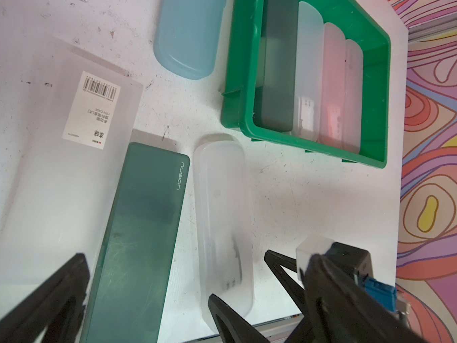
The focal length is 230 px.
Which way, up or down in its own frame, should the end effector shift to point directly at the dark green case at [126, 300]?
It's down.
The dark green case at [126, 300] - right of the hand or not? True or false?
False.
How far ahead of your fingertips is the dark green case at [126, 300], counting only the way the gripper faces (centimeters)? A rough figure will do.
About 6 centimeters, forward only.
